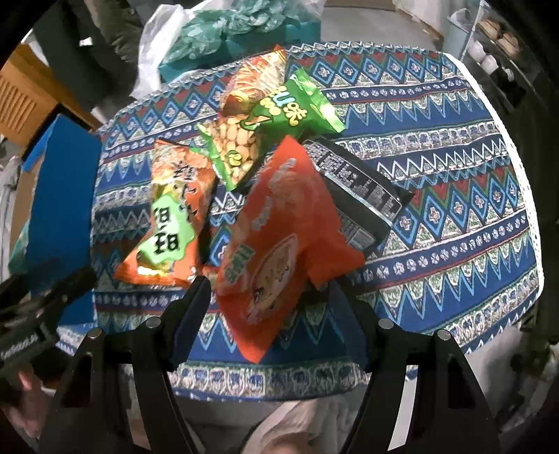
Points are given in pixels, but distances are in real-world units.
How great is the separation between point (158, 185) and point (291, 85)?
6.14 inches

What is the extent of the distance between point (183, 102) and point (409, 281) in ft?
1.120

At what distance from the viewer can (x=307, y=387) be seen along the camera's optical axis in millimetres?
133

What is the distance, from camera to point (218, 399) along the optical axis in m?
0.142

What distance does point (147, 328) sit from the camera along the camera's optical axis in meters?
0.067

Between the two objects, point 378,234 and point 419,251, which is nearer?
point 378,234

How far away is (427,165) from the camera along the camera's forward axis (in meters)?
0.179

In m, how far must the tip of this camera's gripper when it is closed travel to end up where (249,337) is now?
0.045

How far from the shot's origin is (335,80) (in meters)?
0.218

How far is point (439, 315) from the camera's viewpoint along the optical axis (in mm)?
137

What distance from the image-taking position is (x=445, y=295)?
0.142 meters

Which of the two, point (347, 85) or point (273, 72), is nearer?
point (273, 72)

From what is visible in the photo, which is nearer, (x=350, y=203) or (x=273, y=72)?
(x=350, y=203)

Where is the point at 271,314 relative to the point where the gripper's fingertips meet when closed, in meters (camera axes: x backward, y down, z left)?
(-0.002, 0.020, 0.000)

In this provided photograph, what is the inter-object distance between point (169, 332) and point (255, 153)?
15.7 centimetres

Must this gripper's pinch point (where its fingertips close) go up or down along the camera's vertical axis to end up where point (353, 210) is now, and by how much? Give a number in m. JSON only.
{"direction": "up", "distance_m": 0.047}

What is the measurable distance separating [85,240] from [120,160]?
0.422 feet

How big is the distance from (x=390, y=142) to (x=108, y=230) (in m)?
0.348

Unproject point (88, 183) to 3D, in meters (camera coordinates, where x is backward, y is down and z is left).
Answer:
(-0.246, -0.067, 0.289)

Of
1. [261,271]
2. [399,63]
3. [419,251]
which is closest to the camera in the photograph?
[261,271]

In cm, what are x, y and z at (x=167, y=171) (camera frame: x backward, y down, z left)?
(-17.8, -5.0, 9.4)

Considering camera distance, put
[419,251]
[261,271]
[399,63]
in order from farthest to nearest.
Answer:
[399,63]
[419,251]
[261,271]

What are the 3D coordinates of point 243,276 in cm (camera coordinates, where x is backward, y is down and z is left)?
(-13.8, 3.3, 1.8)

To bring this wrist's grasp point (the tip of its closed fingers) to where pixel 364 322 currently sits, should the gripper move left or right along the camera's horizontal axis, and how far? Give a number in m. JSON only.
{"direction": "right", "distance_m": 0.037}

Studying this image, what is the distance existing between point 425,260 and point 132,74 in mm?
683

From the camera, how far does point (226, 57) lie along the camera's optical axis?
32.3 centimetres

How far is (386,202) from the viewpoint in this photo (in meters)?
0.136
